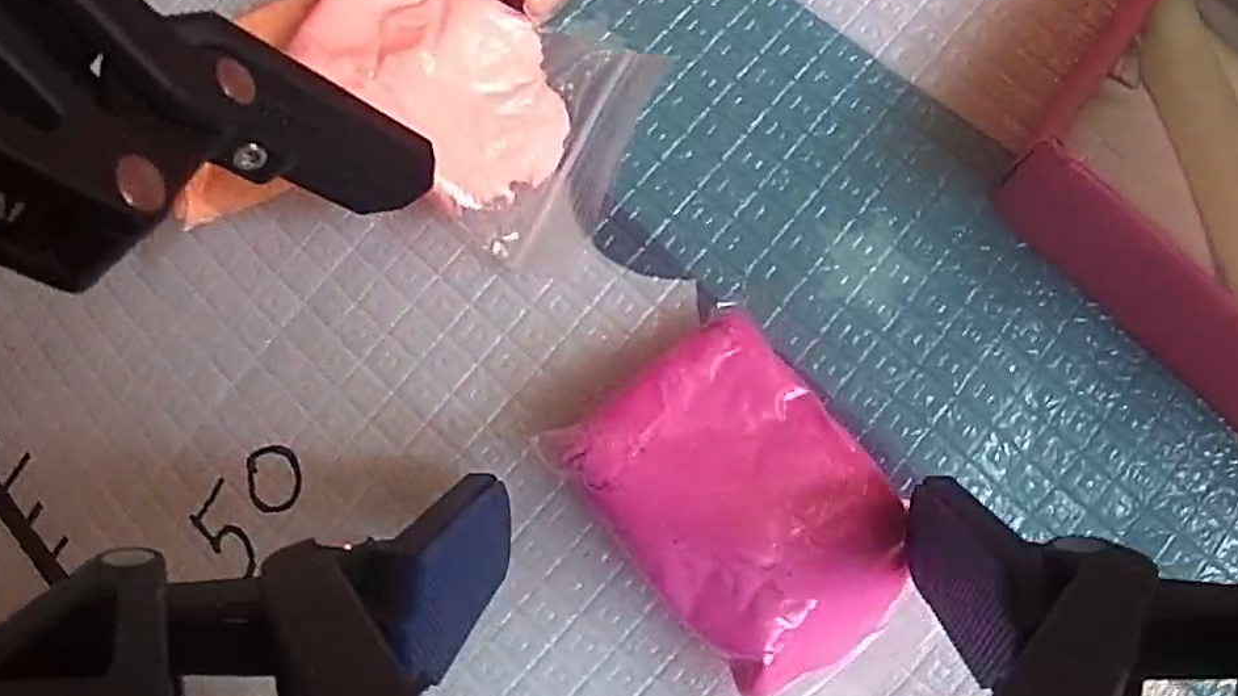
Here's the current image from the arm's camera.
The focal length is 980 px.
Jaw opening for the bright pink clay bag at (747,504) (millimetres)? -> 40 millimetres
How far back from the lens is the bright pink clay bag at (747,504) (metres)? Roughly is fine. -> 0.16 metres
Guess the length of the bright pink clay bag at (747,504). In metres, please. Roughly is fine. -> 0.06 metres
